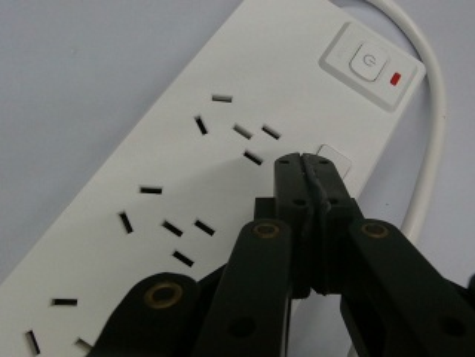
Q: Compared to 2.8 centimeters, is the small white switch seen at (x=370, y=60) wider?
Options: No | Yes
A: No
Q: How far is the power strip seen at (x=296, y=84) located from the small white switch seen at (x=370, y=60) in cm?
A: 3 centimeters
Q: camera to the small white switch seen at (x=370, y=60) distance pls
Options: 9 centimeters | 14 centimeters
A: 14 centimeters
